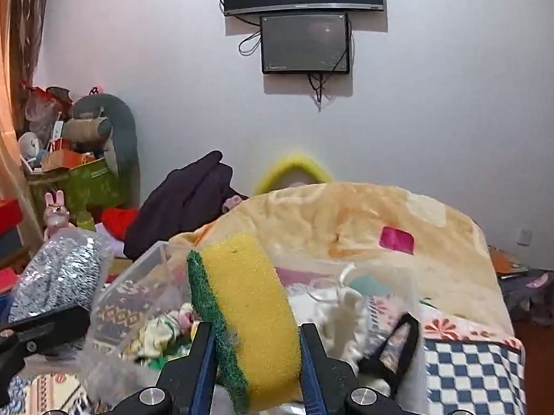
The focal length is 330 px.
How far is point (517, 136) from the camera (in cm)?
114.7
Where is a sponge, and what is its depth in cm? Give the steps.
Location: (249, 322)
Edge pixels: (215, 334), (291, 309)
Size in pixels = √((291 - 215)² + (334 - 309)²) = 80 px
Actual size ≈ 2.8 cm
Depth = focal length · actual size / size in pixels = 330 · 2.8 / 80 = 11.5 cm
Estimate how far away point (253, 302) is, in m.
0.114
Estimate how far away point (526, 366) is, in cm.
92.7
